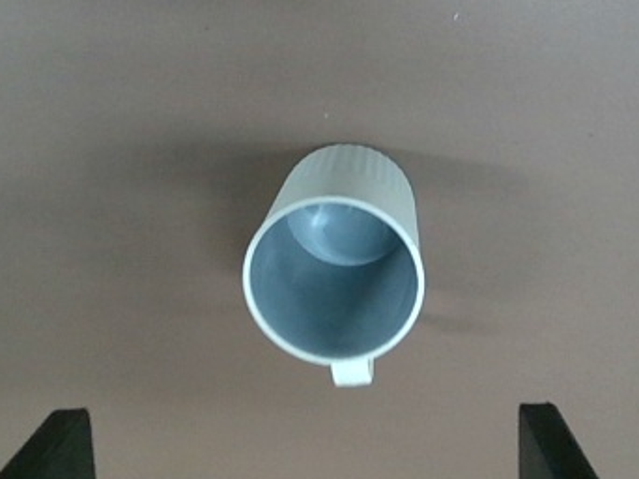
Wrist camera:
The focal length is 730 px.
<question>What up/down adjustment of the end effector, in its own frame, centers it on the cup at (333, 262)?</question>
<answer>down: 36 millimetres</answer>
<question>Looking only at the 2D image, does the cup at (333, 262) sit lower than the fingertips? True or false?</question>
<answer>false</answer>
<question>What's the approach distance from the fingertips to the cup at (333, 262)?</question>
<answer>261 millimetres</answer>
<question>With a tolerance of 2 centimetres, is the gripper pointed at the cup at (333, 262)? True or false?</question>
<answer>false</answer>
